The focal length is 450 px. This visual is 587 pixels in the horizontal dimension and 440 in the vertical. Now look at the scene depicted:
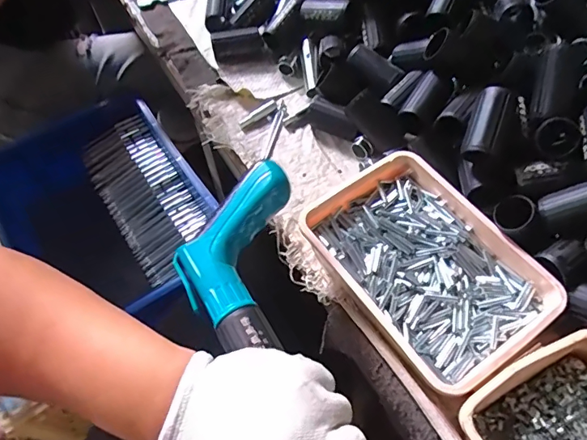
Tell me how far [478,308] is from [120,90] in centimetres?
69.6

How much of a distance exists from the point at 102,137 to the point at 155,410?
2.251 feet

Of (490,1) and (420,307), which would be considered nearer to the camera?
(420,307)

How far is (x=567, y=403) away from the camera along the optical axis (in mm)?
350

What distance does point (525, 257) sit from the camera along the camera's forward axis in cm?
38.4

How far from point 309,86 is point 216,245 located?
10.92 inches

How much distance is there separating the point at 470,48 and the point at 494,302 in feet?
0.795

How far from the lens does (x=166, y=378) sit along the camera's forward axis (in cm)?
25.7

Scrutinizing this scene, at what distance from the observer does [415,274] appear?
0.406 meters

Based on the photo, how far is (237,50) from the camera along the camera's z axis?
0.571 metres

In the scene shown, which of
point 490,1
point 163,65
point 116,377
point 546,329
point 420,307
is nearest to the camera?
point 116,377

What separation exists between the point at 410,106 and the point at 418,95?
0.020 m

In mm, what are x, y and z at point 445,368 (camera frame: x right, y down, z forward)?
(122, 119, 364)

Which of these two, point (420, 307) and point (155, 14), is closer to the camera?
point (420, 307)

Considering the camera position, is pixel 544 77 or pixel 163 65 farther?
pixel 163 65

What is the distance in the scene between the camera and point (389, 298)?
0.387 m

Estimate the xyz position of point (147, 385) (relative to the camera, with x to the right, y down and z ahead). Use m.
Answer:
(-0.082, 0.093, 0.255)

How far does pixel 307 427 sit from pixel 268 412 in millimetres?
22

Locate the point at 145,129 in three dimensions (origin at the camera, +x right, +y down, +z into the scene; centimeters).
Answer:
(-27.2, -16.6, 83.2)

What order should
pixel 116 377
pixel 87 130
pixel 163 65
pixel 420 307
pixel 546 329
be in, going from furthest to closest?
pixel 87 130 → pixel 163 65 → pixel 420 307 → pixel 546 329 → pixel 116 377

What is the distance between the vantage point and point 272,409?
238 mm

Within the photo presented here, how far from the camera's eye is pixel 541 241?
1.241 feet

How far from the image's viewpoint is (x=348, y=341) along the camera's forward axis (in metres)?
0.419
